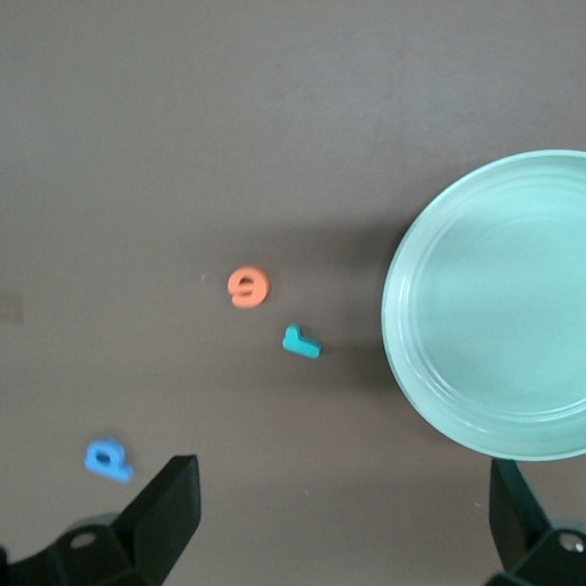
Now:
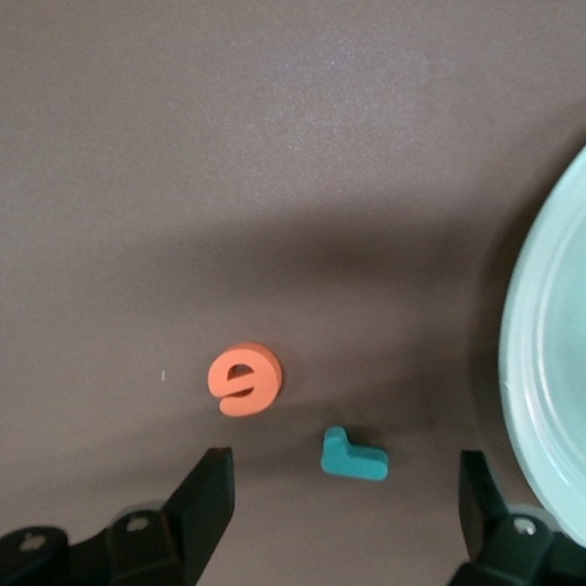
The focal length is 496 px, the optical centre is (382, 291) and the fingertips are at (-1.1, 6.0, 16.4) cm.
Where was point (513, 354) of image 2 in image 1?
[392, 299]
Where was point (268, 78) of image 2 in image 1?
[288, 125]
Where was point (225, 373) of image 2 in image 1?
[238, 281]
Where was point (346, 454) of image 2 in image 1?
[297, 339]
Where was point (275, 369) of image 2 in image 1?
[265, 284]
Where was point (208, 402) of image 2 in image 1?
[226, 295]
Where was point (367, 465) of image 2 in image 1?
[308, 347]
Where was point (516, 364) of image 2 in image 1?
[394, 305]
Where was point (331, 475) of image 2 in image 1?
[287, 350]
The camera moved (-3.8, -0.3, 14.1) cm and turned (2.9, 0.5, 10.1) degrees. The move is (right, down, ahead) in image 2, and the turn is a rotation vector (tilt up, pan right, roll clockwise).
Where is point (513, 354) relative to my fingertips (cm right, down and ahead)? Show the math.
In image 1: (392, 299)
Lens distortion: small
Corrected for the turn = (392, 299) rotated by (-2.9, -0.5, -10.1) degrees = (391, 323)
Parallax in x = 391 - 513 = -122 px
Pixels from centre = 391 - 382 = 9 px
Depth = (focal length * move right - pixels from centre * move ahead) / parallax = (496 * (-3.8) - 9 * 14.1) / (-122) = (-1884.8 - 126.9) / (-122) = -2011.7 / (-122) = 16.5 cm
Right of the camera = (x - centre x) * depth / focal length = (513 - 382) * 16.5 / 496 = 4.4 cm
Down from the camera = (y - centre y) * depth / focal length = (354 - 291) * 16.5 / 496 = 2.1 cm
Offset = (right, down, depth) - fingertips = (4.4, 2.1, 16.5) - (-1.1, 6.0, 16.4) = (5.5, -3.9, 0.1) cm
Between the fingers? no
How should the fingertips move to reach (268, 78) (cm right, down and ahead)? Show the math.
In image 1: (288, 125)
Lens distortion: small
Corrected for the turn = (288, 125) rotated by (-2.9, -0.5, -10.1) degrees = (260, 171)
Parallax in y = 171 - 78 = 93 px
Pixels from centre = 171 - 291 = -120 px
Depth = (focal length * move down - pixels from centre * move ahead) / parallax = (496 * (-0.3) - (-120) * 14.1) / 93 = (-148.8 - (-1692)) / 93 = 1543.2 / 93 = 16.6 cm
Right of the camera = (x - centre x) * depth / focal length = (268 - 382) * 16.6 / 496 = -3.8 cm
Down from the camera = (y - centre y) * depth / focal length = (78 - 291) * 16.6 / 496 = -7.1 cm
Offset = (right, down, depth) - fingertips = (-3.8, -7.1, 16.6) - (-1.1, 6.0, 16.4) = (-2.7, -13.1, 0.2) cm
Between the fingers? no
